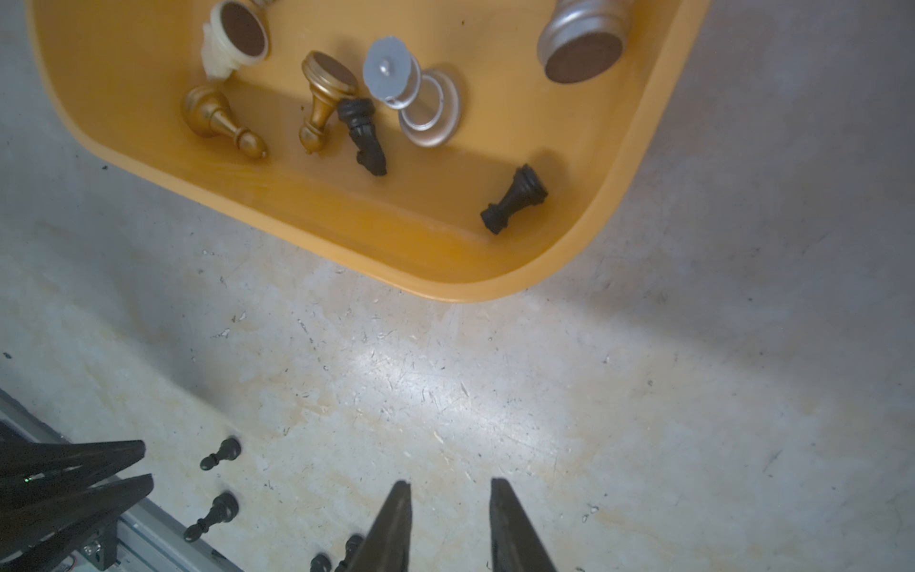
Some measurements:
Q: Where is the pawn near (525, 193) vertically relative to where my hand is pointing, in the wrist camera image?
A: Up: 2.6 inches
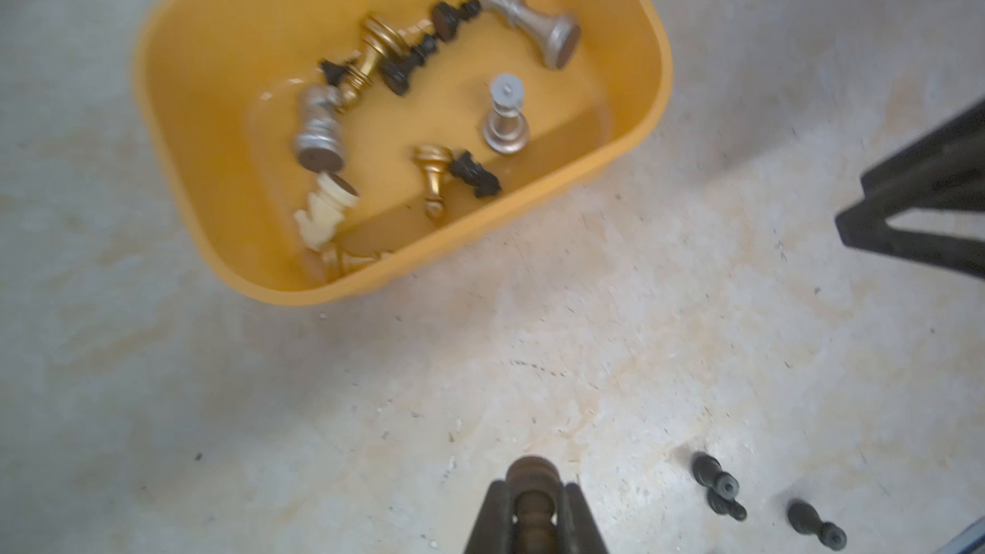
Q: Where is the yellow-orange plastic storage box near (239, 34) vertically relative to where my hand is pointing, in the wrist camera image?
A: Up: 4.3 inches
